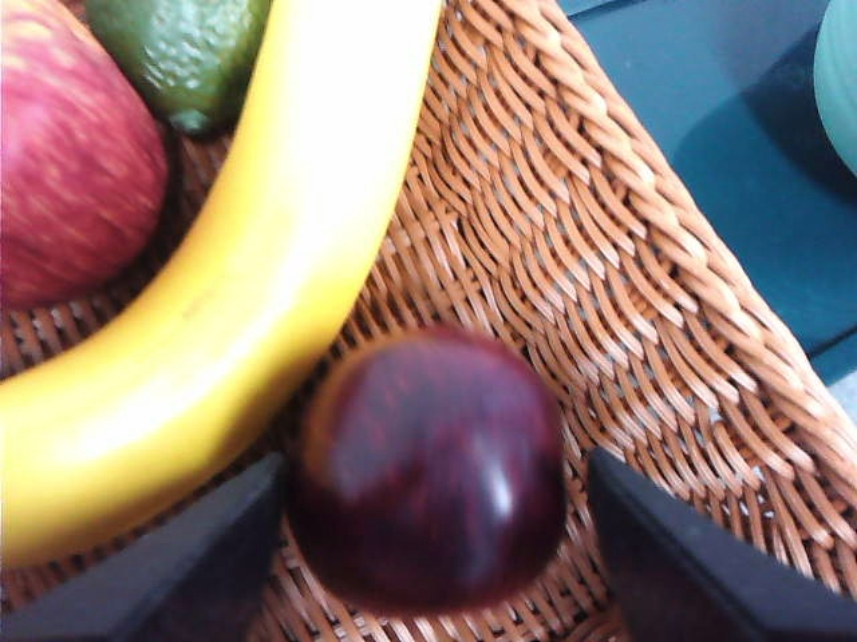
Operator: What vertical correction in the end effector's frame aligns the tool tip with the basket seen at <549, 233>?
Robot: 0.037 m up.
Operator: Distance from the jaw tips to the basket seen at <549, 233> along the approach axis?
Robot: 0.052 m.
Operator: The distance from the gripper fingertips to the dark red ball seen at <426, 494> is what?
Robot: 0.015 m.
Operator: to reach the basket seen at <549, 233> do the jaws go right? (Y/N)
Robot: Y.
